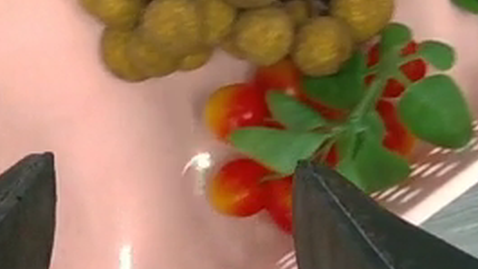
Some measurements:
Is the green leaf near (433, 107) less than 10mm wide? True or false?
False
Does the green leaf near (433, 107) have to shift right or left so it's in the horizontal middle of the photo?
Left
